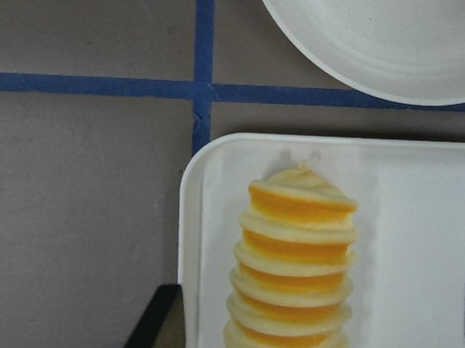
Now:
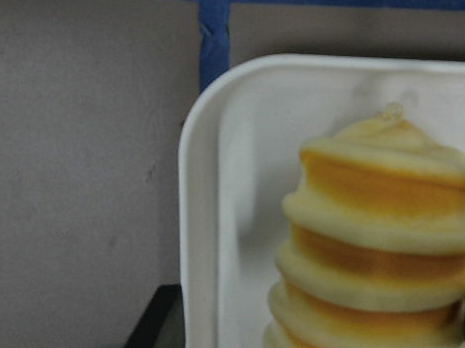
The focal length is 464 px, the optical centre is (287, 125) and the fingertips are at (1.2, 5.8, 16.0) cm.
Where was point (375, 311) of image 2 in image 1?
[285, 275]
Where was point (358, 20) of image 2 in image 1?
[286, 112]
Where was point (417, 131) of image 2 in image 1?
[315, 176]
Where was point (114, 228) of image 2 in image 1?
[134, 238]
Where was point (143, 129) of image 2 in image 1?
[156, 174]
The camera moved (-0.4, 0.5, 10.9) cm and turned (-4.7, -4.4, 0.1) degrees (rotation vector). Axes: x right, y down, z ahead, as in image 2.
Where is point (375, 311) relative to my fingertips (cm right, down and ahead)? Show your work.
Match in image 1: (285, 275)
Lens distortion: small
Corrected for the turn = (285, 275) rotated by (4.7, 4.4, -0.1) degrees = (321, 234)
Disparity in y = 234 - 311 = -77 px
Pixels from centre = 234 - 125 = 109 px
Depth = (focal length × move down - pixels from centre × move ahead) / disparity = (464 × 0.5 - 109 × 10.9) / (-77) = (232 - 1188.1) / (-77) = -956.1 / (-77) = 12.4 cm
Right of the camera = (x - centre x) × depth / focal length = (375 - 287) × 12.4 / 464 = 2.4 cm
Down from the camera = (y - centre y) × depth / focal length = (311 - 125) × 12.4 / 464 = 5.0 cm
From the fingertips = (right, down, depth) - fingertips = (2.4, 5.0, 12.4) - (1.2, 5.8, 16.0) = (1.2, -0.8, -3.6) cm
Between the fingers? maybe
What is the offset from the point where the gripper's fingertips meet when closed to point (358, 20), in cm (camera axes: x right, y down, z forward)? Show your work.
Match in image 1: (286, 112)
Lens distortion: small
Corrected for the turn = (286, 112) rotated by (4.7, 4.4, -0.1) degrees = (322, 74)
Disparity in y = 74 - 20 = 54 px
Pixels from centre = 74 - 125 = -51 px
Depth = (focal length × move down - pixels from centre × move ahead) / disparity = (464 × 0.5 - (-51) × 10.9) / 54 = (232 - (-555.9)) / 54 = 787.9 / 54 = 14.6 cm
Right of the camera = (x - centre x) × depth / focal length = (358 - 287) × 14.6 / 464 = 2.2 cm
Down from the camera = (y - centre y) × depth / focal length = (20 - 125) × 14.6 / 464 = -3.3 cm
From the fingertips = (right, down, depth) - fingertips = (2.2, -3.3, 14.6) - (1.2, 5.8, 16.0) = (1.0, -9.1, -1.4) cm
Between the fingers? no
